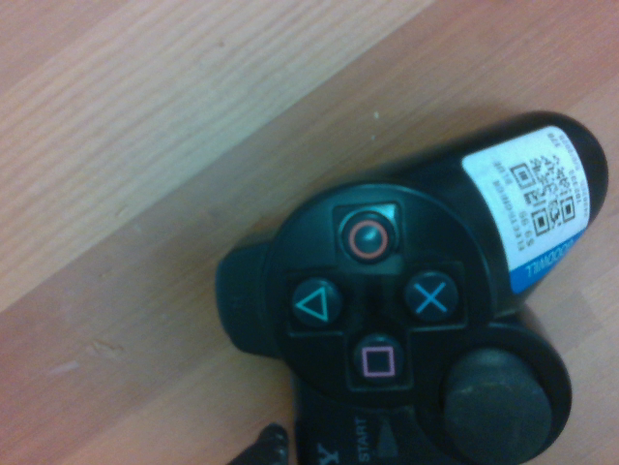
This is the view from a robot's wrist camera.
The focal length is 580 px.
1. What's the z-distance of the white-and-blue QR sticker at <530, 201> from the camera?
a. 214 mm
b. 111 mm
c. 413 mm
b. 111 mm
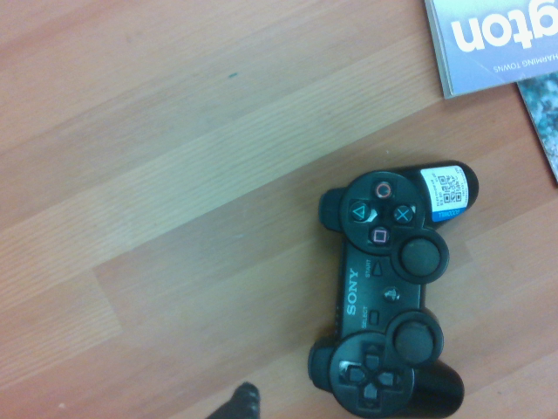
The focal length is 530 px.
2. What's the z-distance of the gamepad at <393, 297> from the camera?
a. 273 mm
b. 191 mm
a. 273 mm
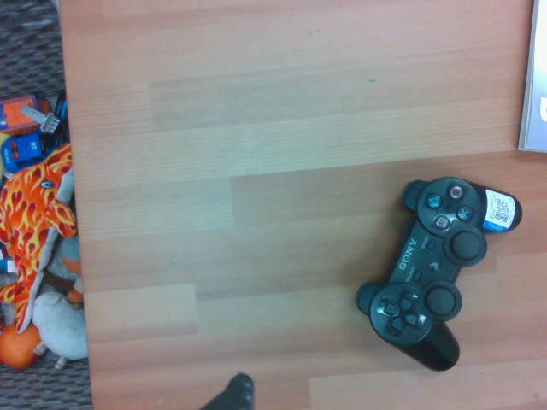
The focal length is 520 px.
3. What's the z-distance of the gamepad at <436, 270> from the camera?
a. 384 mm
b. 685 mm
a. 384 mm
